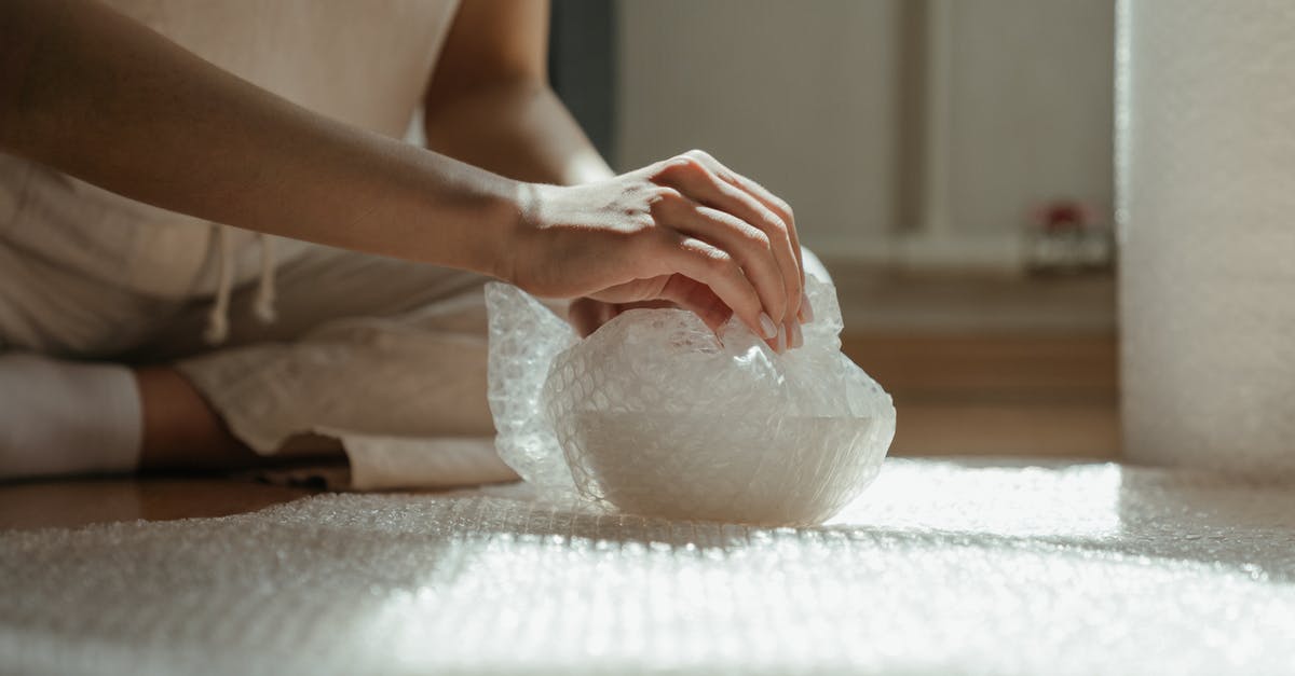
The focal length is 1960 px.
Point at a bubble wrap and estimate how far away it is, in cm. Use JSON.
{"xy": [684, 413], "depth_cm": 100.1}
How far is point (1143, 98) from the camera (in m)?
1.38
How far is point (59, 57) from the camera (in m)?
0.97
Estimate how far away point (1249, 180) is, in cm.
129.7
